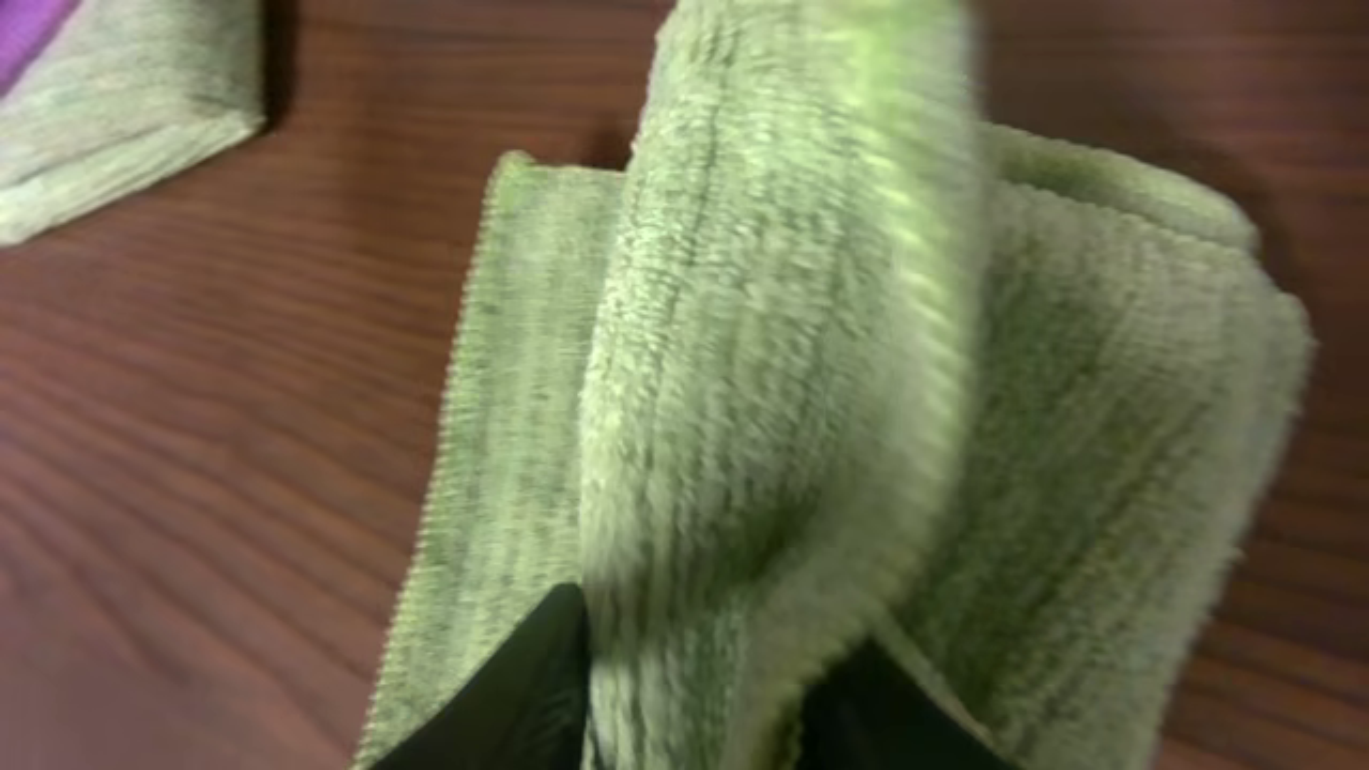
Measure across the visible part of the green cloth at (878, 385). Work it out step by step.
Real size ≈ 14.8 cm
Edges: (452, 385), (1299, 385)
Apparent size = 1299 − 452 = 847 px
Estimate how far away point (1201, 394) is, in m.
0.099
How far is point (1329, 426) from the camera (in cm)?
10.5
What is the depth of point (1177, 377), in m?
0.099
